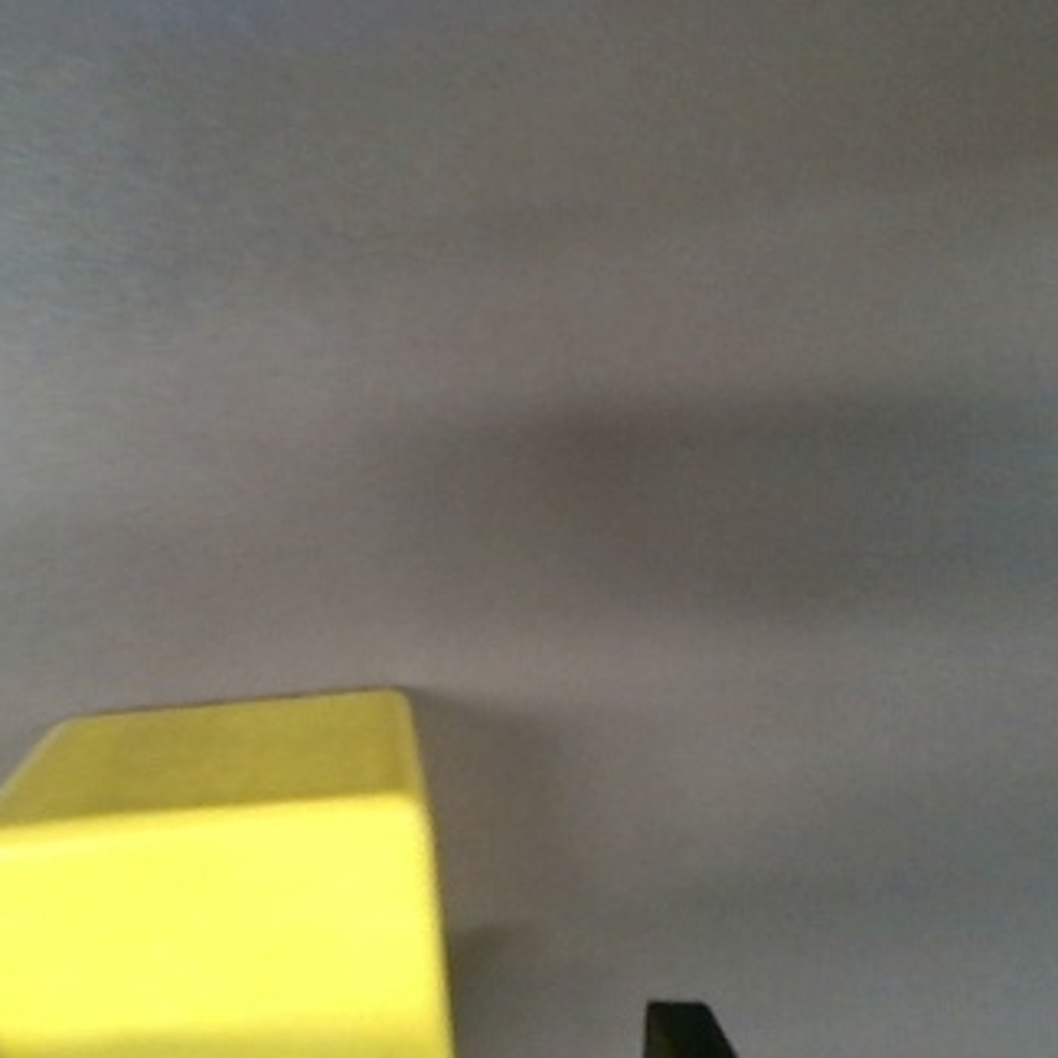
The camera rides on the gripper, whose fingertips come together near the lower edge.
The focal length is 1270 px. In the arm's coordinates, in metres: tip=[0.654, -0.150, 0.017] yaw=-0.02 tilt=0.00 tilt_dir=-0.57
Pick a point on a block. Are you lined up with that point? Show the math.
Block: pixel (204, 961)
Spot straight below the gripper: (284, 1033)
Error right in the picture ≈ -0.006 m
Error up in the picture ≈ 0.024 m
Picture right, in the arm's axes = (cos(yaw), sin(yaw)) = (cos(-0.02), sin(-0.02)) = (1.000, -0.020)
Picture up, in the arm's axes = (-sin(yaw), cos(yaw)) = (0.020, 1.000)
Move = error right * picture right + error up * picture up = -0.006 * (1.000, -0.020) + 0.024 * (0.020, 1.000) = (-0.006, 0.024) m
Goal = tip + move = (0.654, -0.150) + (-0.006, 0.024) = (0.648, -0.126) m
Length of the move = sqrt((-0.006)^2 + 0.024^2) = 0.025 m
Lined up (within 0.02 m)? 0.025 >= 0.02, so no
